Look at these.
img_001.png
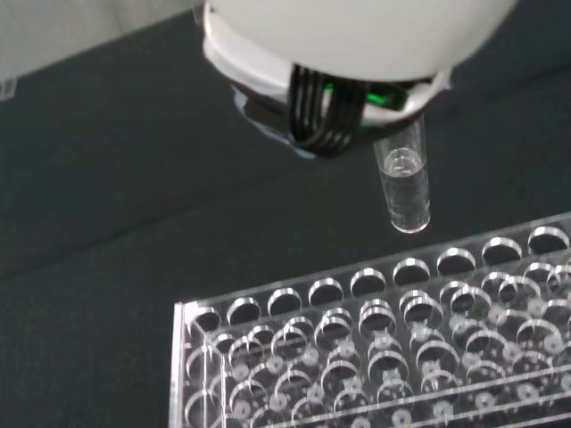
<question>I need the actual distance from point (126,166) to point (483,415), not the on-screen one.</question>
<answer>38.3 centimeters</answer>
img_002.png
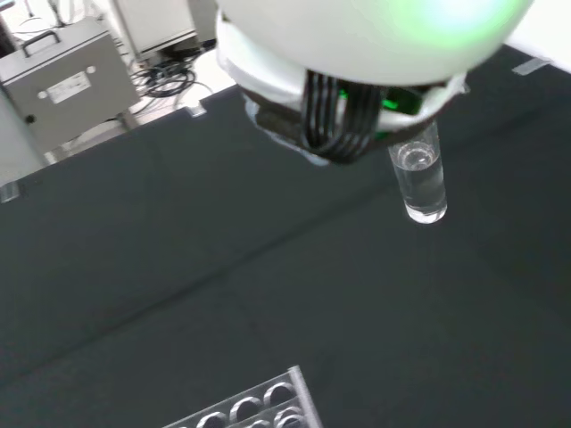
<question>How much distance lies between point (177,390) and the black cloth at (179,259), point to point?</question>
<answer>15.4 centimeters</answer>
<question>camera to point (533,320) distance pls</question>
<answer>45.2 centimeters</answer>
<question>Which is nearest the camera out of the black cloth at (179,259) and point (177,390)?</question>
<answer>point (177,390)</answer>
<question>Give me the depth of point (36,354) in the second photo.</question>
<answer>52.5 centimeters</answer>
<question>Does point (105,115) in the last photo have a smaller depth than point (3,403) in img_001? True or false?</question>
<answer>false</answer>
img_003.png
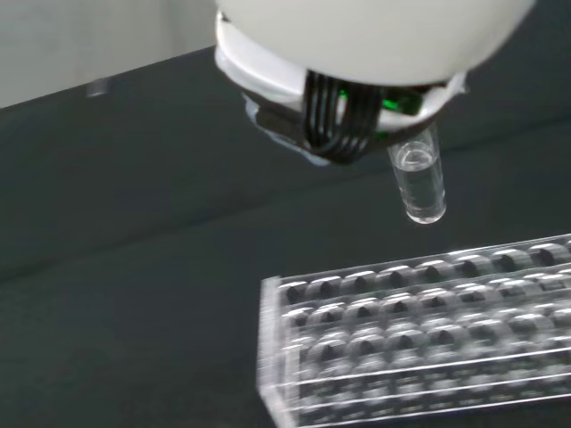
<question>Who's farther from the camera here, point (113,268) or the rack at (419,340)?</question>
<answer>point (113,268)</answer>
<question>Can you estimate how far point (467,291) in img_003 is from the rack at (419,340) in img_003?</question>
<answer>5.6 centimeters</answer>
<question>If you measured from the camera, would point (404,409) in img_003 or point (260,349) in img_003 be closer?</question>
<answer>point (404,409) in img_003</answer>
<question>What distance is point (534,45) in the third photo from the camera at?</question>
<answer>61.6 centimeters</answer>
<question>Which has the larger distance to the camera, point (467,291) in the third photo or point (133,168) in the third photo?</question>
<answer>point (133,168) in the third photo</answer>
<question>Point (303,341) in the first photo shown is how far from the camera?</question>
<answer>35.3 centimeters</answer>
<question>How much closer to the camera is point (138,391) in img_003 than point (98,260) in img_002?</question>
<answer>16.7 centimeters</answer>
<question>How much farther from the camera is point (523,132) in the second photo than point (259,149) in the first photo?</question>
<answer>12.3 centimeters</answer>
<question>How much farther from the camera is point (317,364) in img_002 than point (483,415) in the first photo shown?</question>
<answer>15.3 centimeters</answer>
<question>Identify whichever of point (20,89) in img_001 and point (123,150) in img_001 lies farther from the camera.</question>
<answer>point (20,89) in img_001</answer>
